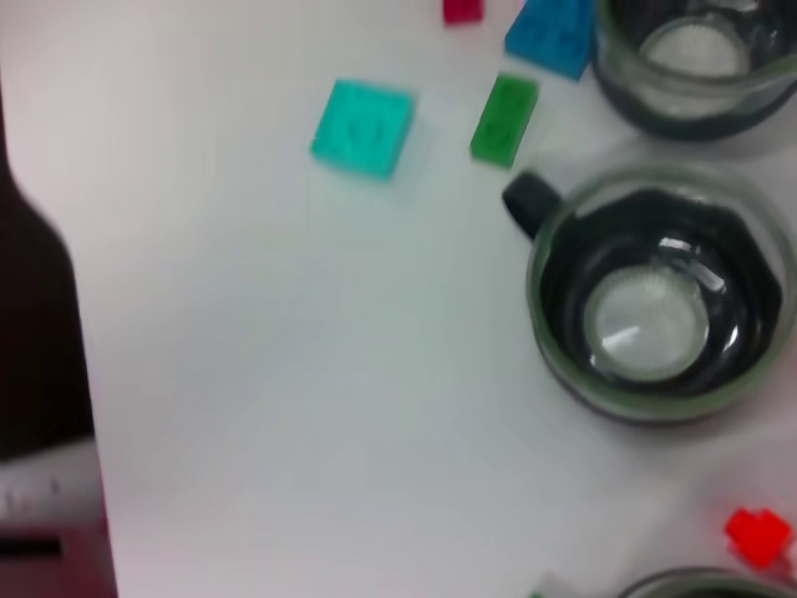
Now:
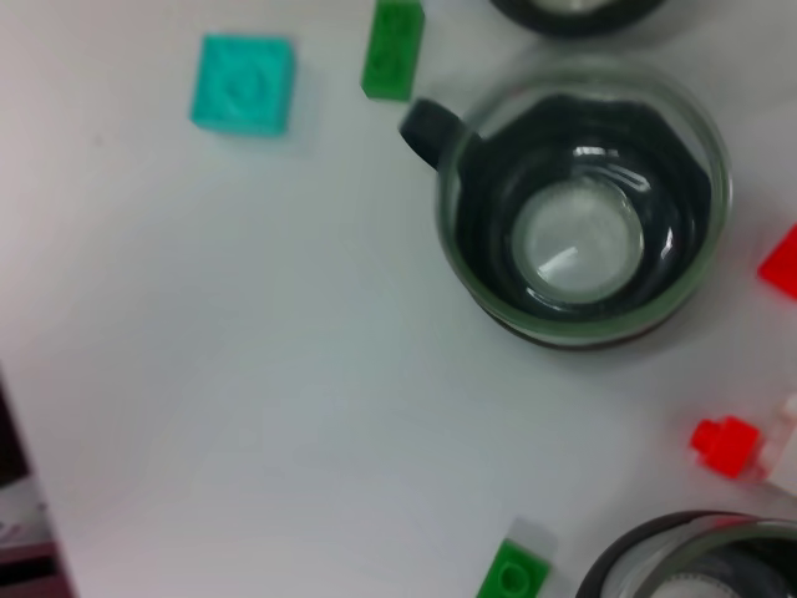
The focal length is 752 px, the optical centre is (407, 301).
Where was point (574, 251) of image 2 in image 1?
[639, 330]
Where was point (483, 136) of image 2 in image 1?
[579, 214]
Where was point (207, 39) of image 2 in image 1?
[338, 82]
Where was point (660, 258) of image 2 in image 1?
[722, 352]
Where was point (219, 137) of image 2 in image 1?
[332, 170]
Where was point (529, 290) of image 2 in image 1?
[593, 358]
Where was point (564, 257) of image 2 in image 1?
[629, 334]
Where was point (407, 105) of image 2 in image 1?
[510, 173]
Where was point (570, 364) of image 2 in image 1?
[621, 434]
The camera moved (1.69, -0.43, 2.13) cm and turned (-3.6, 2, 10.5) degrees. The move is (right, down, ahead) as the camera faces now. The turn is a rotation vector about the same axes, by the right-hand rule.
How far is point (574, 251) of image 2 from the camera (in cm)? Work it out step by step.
Match in image 1: (639, 330)
Lens distortion: small
With the camera's turn undone = (639, 330) rotated by (3.6, -2, -10.5) degrees = (608, 243)
Shift in x = 608 - 574 = 34 px
Pixels from centre = 608 - 407 = 201 px
Depth = (focal length · move right - pixels from centre · move ahead) / shift = (752 · 1.69 - 201 · 2.13) / 34 = (1270.88 - 428.13) / 34 = 842.75 / 34 = 24.8 cm
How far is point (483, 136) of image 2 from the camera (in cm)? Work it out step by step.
Match in image 1: (579, 214)
Lens distortion: small
With the camera's turn undone = (579, 214) rotated by (3.6, -2, -10.5) degrees = (530, 139)
Shift in x = 530 - 483 = 47 px
Pixels from centre = 530 - 407 = 123 px
Depth = (focal length · move right - pixels from centre · move ahead) / shift = (752 · 1.69 - 123 · 2.13) / 47 = (1270.88 - 261.99) / 47 = 1008.89 / 47 = 21.5 cm
